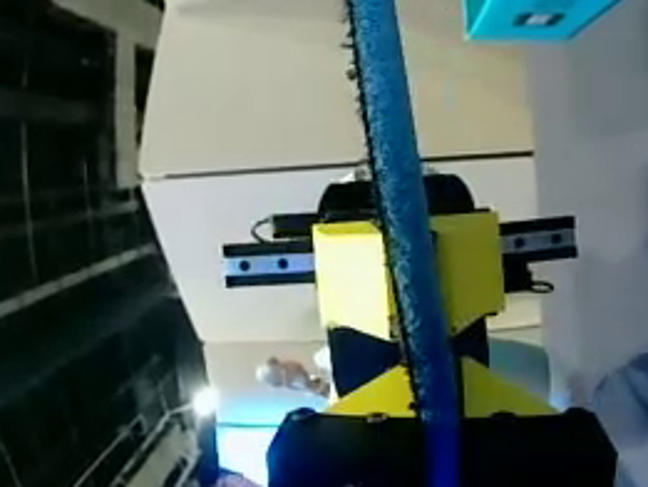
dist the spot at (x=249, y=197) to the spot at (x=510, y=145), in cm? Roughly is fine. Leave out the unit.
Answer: 87
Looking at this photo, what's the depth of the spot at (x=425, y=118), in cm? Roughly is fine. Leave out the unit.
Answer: 162
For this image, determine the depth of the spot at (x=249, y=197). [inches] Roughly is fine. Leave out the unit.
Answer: 68
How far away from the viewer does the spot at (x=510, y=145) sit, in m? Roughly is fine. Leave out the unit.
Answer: 1.57
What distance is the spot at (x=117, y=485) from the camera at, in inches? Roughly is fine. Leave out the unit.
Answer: 249
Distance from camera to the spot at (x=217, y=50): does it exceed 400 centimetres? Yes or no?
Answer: no
